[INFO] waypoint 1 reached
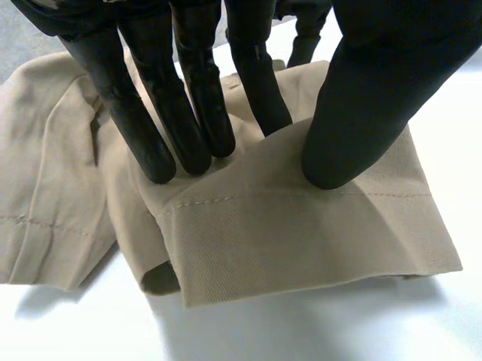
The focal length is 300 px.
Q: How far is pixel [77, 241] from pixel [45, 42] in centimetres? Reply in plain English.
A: The distance is about 63.6 cm.
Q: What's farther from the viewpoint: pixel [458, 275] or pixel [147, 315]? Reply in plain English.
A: Pixel [147, 315] is further away.
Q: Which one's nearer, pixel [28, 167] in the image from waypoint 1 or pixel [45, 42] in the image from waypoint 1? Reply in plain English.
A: Pixel [28, 167] in the image from waypoint 1 is the nearer one.
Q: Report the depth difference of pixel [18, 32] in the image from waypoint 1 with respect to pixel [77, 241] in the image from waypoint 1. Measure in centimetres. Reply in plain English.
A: Just about 41.5 cm.
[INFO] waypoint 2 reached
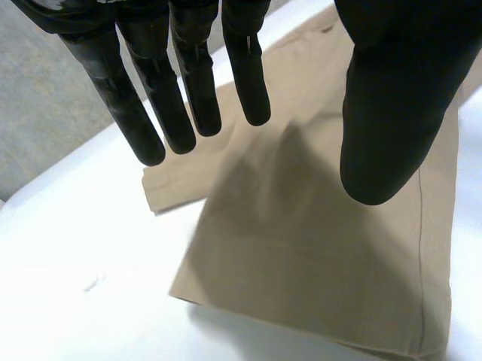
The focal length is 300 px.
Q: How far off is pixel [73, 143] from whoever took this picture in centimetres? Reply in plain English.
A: The depth is 74.0 cm.
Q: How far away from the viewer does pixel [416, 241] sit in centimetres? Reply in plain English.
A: 15.4 cm.
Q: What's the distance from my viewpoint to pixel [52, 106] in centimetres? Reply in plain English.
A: It's about 69.2 cm away.
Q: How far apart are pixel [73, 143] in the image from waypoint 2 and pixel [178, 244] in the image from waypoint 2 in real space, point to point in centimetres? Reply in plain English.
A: 62.7 cm
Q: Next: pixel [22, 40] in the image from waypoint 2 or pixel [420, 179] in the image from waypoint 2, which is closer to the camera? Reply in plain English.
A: That would be pixel [420, 179] in the image from waypoint 2.
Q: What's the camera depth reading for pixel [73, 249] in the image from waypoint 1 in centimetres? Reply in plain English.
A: The depth is 17.6 cm.
